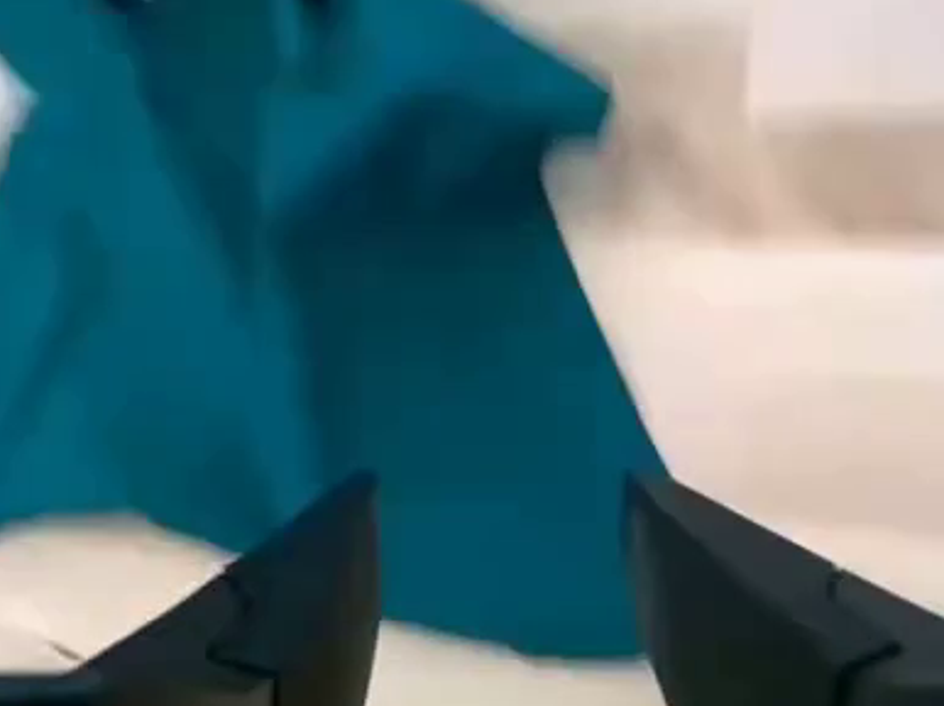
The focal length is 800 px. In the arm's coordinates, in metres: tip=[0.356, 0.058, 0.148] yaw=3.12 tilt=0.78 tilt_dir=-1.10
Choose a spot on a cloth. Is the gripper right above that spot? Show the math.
Cloth: at (272, 257)
Where the gripper would land: (683, 571)
Error right in the picture ≈ -0.158 m
Error up in the picture ≈ 0.134 m
Picture right, in the arm's axes = (cos(yaw), sin(yaw)) = (cos(3.12), sin(3.12)) = (-1.000, 0.022)
Picture up, in the arm's axes = (-sin(yaw), cos(yaw)) = (-0.022, -1.000)
Move = error right × picture right + error up × picture up = -0.158 × (-1.000, 0.022) + 0.134 × (-0.022, -1.000) = (0.155, -0.137) m
New position = tip + move = (0.356, 0.058) + (0.155, -0.137) = (0.511, -0.079) m
Length of the move = √(0.155² + (-0.137)²) = 0.207 m
Lined up (within 0.02 m)? 0.207 ≥ 0.02, so no
